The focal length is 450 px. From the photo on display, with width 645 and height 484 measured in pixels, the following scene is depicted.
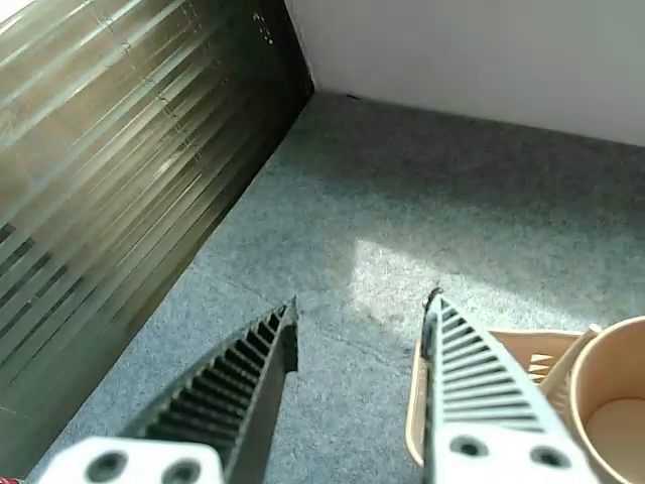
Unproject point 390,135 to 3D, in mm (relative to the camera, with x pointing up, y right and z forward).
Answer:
(125, 80, 538)

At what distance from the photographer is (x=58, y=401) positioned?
466 mm

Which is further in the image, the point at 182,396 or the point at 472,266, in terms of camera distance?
the point at 472,266

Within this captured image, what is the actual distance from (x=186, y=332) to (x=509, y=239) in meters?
0.331

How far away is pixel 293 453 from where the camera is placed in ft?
1.232

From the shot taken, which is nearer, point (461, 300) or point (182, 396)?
point (182, 396)

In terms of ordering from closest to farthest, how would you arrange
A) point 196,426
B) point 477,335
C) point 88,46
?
1. point 196,426
2. point 477,335
3. point 88,46

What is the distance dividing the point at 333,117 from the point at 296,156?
0.073 metres

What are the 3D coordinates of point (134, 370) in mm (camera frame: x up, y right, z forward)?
(-130, -190, 462)

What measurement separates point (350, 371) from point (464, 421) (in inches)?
12.86

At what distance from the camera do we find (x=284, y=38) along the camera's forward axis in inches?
21.85

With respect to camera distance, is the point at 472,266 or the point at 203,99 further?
the point at 203,99

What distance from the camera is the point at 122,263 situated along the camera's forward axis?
1.601 ft

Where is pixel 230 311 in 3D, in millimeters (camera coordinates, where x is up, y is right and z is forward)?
(-72, -95, 468)

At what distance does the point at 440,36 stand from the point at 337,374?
34.3cm

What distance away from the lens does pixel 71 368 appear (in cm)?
47.2

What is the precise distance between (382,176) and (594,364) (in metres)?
0.336

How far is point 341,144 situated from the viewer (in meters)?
0.554

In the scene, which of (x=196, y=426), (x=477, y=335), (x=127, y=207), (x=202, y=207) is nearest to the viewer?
(x=196, y=426)

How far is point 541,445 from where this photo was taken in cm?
7.5

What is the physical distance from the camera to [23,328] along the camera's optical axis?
0.424 metres

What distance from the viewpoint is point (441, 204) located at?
18.41 inches
